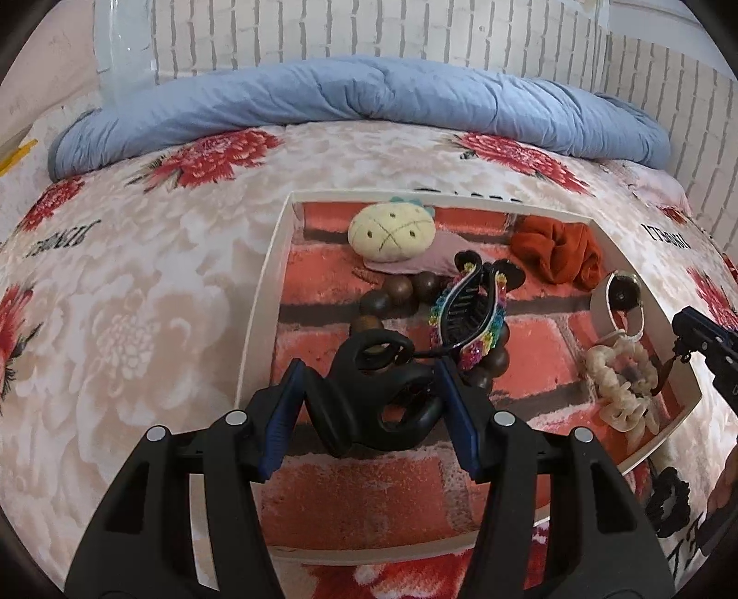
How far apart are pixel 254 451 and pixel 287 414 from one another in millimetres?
21

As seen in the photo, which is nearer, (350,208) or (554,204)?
(350,208)

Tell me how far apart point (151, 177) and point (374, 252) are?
1.444 feet

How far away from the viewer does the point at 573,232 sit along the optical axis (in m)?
0.197

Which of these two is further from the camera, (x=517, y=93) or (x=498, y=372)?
(x=517, y=93)

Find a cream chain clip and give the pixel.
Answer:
[620, 382]

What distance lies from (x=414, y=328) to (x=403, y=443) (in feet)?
0.290

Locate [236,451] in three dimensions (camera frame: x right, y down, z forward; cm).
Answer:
(-3.5, 4.2, 6.1)

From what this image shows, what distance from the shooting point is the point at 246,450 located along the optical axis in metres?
0.064

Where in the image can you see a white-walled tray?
(265,295)

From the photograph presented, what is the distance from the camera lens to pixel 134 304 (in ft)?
0.551

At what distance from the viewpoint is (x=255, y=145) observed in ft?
1.349

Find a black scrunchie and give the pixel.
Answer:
(668, 502)

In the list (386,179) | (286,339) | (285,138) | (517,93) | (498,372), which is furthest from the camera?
(517,93)

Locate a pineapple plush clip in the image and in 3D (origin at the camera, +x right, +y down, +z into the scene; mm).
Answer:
(392, 227), at (15, -41, 176)

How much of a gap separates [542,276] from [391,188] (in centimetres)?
18.1

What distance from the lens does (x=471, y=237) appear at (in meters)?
0.242

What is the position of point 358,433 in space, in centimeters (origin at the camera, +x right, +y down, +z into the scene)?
(-0.4, 4.8, 8.9)

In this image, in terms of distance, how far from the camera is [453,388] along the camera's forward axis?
9.2cm

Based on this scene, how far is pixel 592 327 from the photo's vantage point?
17.8 centimetres

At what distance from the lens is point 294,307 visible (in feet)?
0.576
